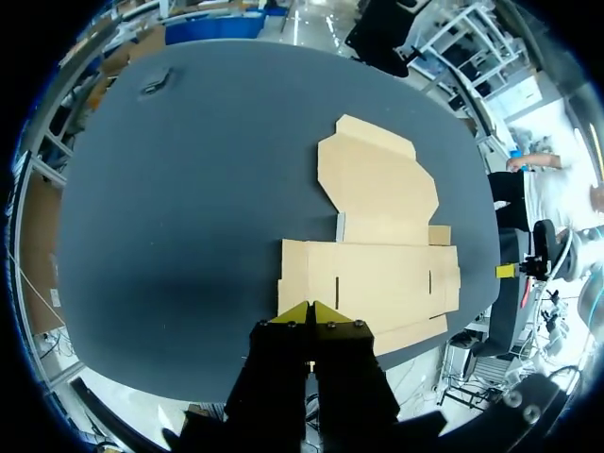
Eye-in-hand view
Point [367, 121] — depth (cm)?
33.1
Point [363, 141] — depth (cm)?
31.5
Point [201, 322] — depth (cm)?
19.9
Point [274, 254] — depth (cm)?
24.1
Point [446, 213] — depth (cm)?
36.4
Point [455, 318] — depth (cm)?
33.6
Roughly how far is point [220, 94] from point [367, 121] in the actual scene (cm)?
27.5
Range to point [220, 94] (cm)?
24.9
